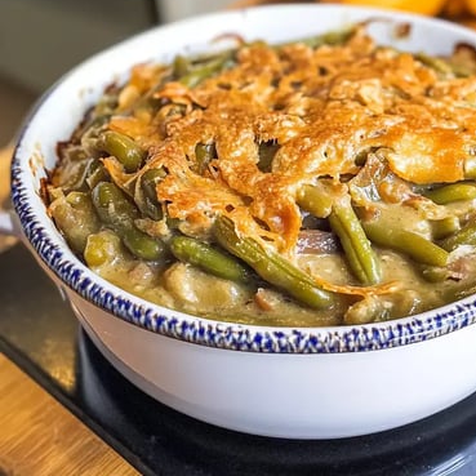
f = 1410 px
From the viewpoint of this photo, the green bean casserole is twenty-two inches away.
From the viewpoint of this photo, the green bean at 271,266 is twenty-one inches away.
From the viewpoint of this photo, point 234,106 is twenty-four inches away.
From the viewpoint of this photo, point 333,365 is twenty inches away.
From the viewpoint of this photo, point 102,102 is twenty-five inches away.
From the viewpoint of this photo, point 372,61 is twenty-five inches away.
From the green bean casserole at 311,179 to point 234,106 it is three inches.
